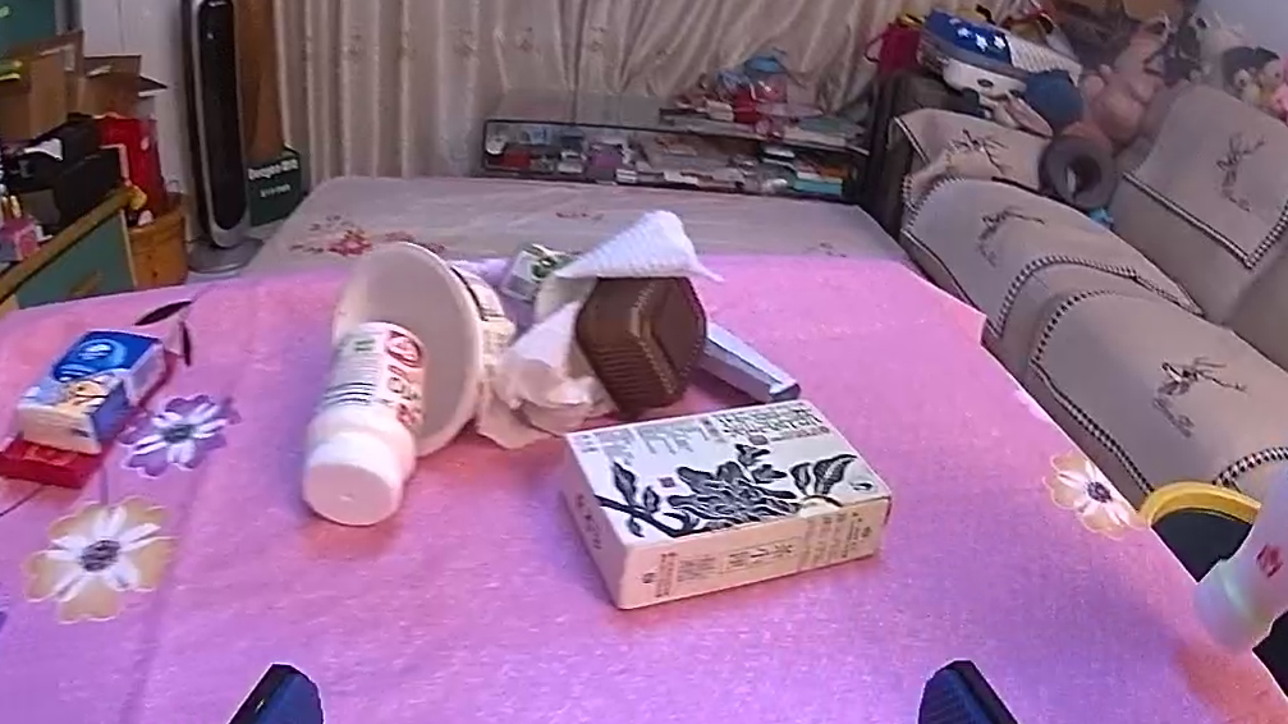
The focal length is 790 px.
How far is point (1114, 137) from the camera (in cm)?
185.9
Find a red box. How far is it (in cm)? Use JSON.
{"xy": [37, 463], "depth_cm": 30.0}
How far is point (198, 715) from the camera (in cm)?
22.5
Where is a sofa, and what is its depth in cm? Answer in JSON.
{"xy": [1195, 316], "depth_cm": 133.7}
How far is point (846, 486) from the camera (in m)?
0.303
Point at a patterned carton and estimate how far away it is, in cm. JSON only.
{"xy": [728, 508], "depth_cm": 28.4}
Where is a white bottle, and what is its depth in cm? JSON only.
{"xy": [363, 431], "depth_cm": 29.1}
